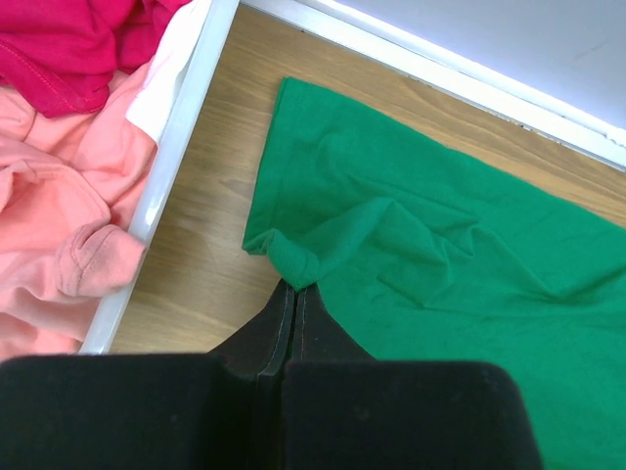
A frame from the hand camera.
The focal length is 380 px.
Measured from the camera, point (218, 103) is 0.319 metres away.
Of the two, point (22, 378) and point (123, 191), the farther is point (123, 191).
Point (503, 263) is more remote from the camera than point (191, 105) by 0.128 metres.
